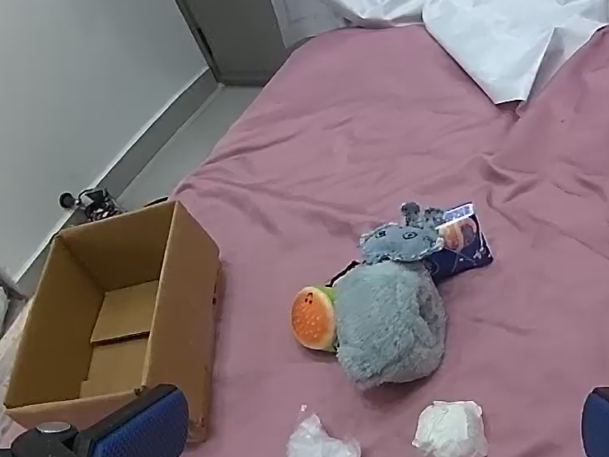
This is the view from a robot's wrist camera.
End to end, the grey-blue plush toy spans about 12.0 cm.
The true width of the grey-blue plush toy is 7.7 cm.
The camera is separated from the cardboard box at 120,318 by 59.2 cm.
distance from the grey-blue plush toy at 391,318 to the cardboard box at 120,318 is roughly 33.0 cm
